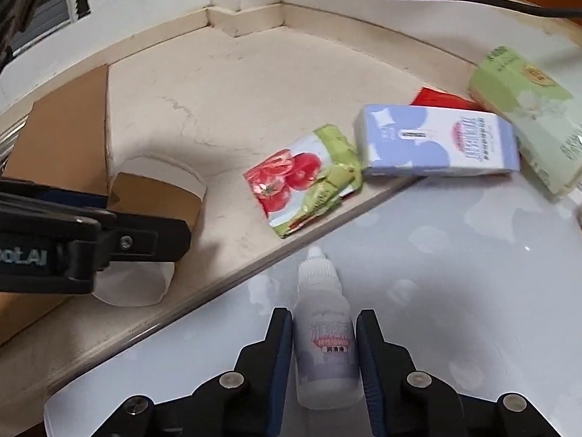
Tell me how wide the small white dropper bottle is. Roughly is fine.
2 cm.
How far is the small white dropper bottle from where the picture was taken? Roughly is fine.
10 cm.
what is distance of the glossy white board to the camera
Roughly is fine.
13 cm.
